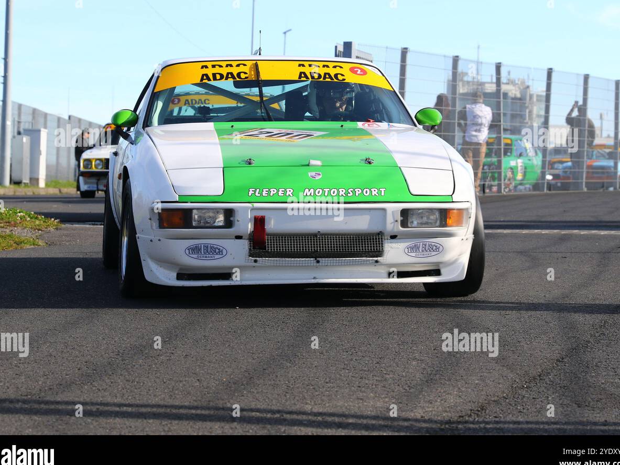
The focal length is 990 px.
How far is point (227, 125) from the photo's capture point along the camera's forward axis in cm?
653

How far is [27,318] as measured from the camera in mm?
5349

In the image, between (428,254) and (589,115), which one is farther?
(589,115)

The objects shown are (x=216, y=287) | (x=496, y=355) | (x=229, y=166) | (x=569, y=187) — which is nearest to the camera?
(x=496, y=355)

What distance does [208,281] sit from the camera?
18.2 ft

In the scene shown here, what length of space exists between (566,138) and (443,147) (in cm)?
1868

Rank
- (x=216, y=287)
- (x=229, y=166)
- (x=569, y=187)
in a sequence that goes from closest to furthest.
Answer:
(x=229, y=166) → (x=216, y=287) → (x=569, y=187)

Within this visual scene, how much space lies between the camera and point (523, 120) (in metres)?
22.8

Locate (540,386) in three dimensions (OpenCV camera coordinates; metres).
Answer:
(0.90, 0.60, 3.86)

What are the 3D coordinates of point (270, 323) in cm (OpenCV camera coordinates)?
(-21, 47, 520)

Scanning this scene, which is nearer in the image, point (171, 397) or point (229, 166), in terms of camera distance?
point (171, 397)

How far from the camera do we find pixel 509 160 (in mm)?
22036

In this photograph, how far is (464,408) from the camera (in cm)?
351

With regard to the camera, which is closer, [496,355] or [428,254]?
[496,355]

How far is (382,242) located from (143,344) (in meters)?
1.57

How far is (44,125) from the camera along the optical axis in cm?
3236

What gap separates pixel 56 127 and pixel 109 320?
1158 inches

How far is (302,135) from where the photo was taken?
20.4ft

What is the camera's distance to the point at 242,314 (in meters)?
5.49

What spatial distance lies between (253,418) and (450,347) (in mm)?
1529

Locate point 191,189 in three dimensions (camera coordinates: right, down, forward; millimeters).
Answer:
(-646, -235, 5421)

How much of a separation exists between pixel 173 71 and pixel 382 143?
73.9 inches

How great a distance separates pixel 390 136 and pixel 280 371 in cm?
263
